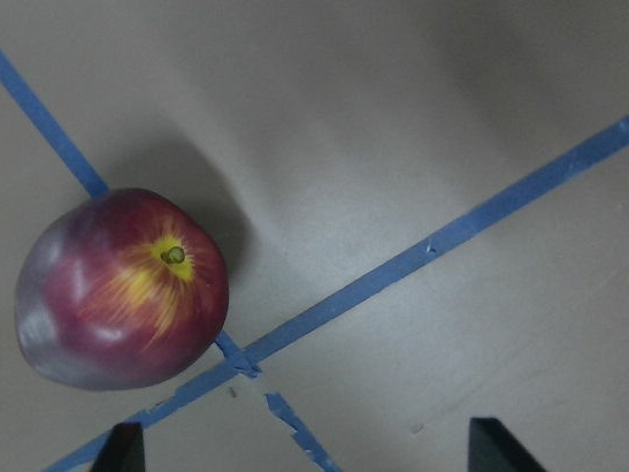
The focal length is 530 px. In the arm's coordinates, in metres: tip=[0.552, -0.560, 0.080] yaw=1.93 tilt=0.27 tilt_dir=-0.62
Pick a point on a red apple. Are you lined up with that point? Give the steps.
Red apple: at (121, 290)
Going straight down, the gripper lands at: (331, 319)
Gap right in the image ~ -0.062 m
Gap up in the image ~ 0.036 m
Image right, in the arm's axes = (cos(yaw), sin(yaw)) = (cos(1.93), sin(1.93)) = (-0.352, 0.936)
Image up, in the arm's axes = (-sin(yaw), cos(yaw)) = (-0.936, -0.352)
Move = gap right * image right + gap up * image up = -0.062 * (-0.352, 0.936) + 0.036 * (-0.936, -0.352) = (-0.012, -0.071) m
Target = tip + move = (0.552, -0.560) + (-0.012, -0.071) = (0.540, -0.631) m
Distance to move = sqrt((-0.012)**2 + (-0.071)**2) = 0.072 m
Lined up (within 0.02 m)? 0.072 >= 0.02, so no
